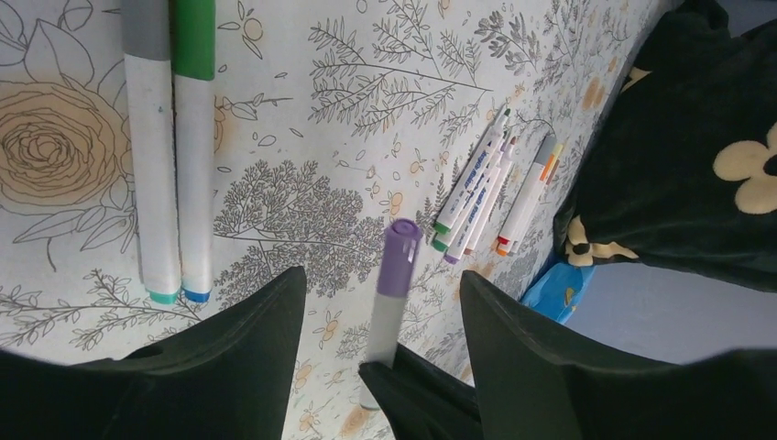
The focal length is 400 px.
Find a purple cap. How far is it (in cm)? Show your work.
Pixel: (403, 233)
Endpoints: (383, 255), (415, 260)
Size in pixels = √((415 - 383)² + (260 - 255)²) = 32 px
Real size ≈ 1.2 cm
Distance = focal length × real size / size in pixels = 400 × 1.2 / 32 = 15.0 cm
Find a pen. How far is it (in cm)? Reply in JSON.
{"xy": [155, 211], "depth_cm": 13.9}
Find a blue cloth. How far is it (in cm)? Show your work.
Pixel: (552, 297)
Endpoints: (542, 276), (580, 297)
Size in pixels = √((580 - 542)² + (297 - 276)²) = 43 px
Real size ≈ 6.8 cm
Distance = focal length × real size / size in pixels = 400 × 6.8 / 43 = 63.3 cm
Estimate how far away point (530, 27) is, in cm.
29.3
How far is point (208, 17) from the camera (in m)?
0.124
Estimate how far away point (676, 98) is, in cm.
47.9
